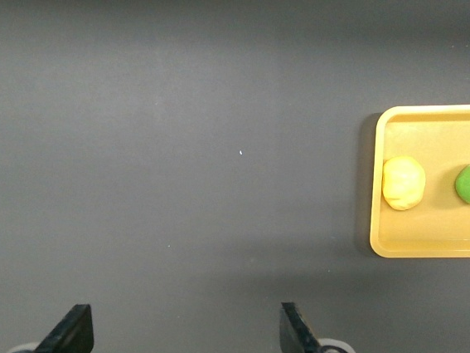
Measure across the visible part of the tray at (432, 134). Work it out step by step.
Real size ≈ 26.2 cm
Opposite edges: (419, 106), (419, 257)
Apparent size = 257 − 106 = 151 px
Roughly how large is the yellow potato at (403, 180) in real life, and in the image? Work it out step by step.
Real size ≈ 9.0 cm
Opposite edges: (403, 156), (403, 209)
Apparent size = 209 − 156 = 53 px
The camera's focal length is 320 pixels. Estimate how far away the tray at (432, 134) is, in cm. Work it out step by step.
Depth = focal length × real size ÷ apparent size = 320 × 26.2 ÷ 151 = 55.5 cm
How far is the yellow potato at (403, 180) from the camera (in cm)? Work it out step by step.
Depth = focal length × real size ÷ apparent size = 320 × 9.0 ÷ 53 = 54.3 cm
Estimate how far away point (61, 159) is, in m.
0.597
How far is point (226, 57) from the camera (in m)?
0.560
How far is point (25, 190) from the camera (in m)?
0.609
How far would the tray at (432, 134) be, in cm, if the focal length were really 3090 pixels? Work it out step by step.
Depth = focal length × real size ÷ apparent size = 3090 × 26.2 ÷ 151 = 536.1 cm
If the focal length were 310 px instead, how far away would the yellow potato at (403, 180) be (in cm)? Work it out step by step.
Depth = focal length × real size ÷ apparent size = 310 × 9.0 ÷ 53 = 52.6 cm
